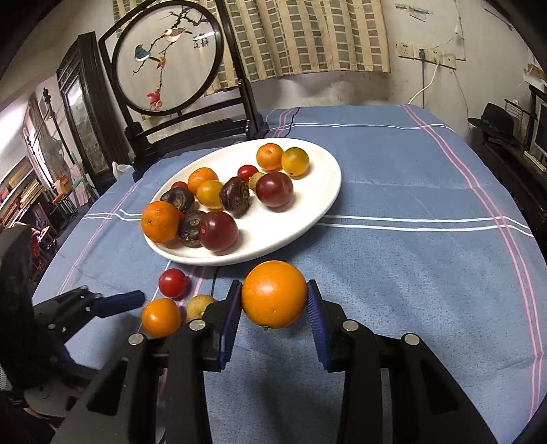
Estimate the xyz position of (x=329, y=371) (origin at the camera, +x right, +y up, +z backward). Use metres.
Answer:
(0.021, -0.052, -0.064)

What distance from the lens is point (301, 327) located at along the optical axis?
14.5 centimetres

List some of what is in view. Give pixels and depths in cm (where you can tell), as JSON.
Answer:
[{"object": "blue cloth", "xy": [410, 273], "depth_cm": 15.1}, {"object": "white plate", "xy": [308, 219]}]

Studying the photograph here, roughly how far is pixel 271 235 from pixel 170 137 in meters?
0.43

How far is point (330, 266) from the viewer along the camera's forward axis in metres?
0.18

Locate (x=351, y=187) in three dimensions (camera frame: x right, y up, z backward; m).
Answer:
(0.097, 0.057, -0.251)

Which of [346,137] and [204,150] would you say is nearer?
[346,137]

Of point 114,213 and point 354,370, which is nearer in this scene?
point 354,370

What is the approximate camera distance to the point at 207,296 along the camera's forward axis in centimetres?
16.0

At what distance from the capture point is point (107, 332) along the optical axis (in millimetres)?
163

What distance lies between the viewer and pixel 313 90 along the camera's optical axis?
86.8cm

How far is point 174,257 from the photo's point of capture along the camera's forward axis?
0.571 feet

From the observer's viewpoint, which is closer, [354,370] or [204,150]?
[354,370]

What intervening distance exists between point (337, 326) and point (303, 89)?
110.6 centimetres

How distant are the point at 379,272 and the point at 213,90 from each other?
1020 mm

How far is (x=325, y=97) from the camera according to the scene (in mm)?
881

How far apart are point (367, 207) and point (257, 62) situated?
2.947ft

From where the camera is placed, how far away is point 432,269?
145 mm
